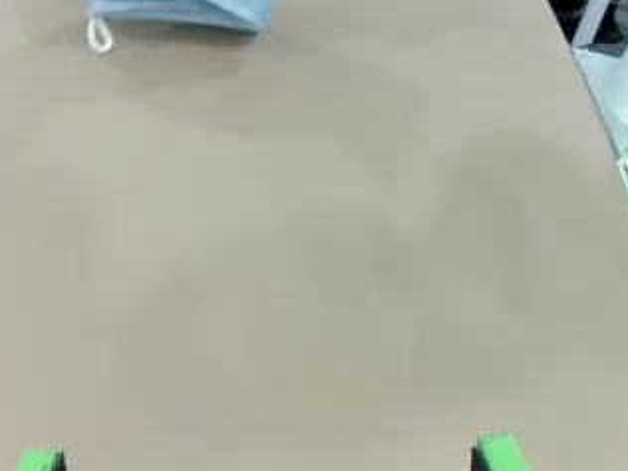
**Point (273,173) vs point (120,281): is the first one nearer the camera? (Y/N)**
N

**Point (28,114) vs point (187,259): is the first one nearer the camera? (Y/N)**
N

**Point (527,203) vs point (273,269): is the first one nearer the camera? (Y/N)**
N

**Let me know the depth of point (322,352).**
42 cm

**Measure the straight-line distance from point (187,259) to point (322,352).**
11 cm

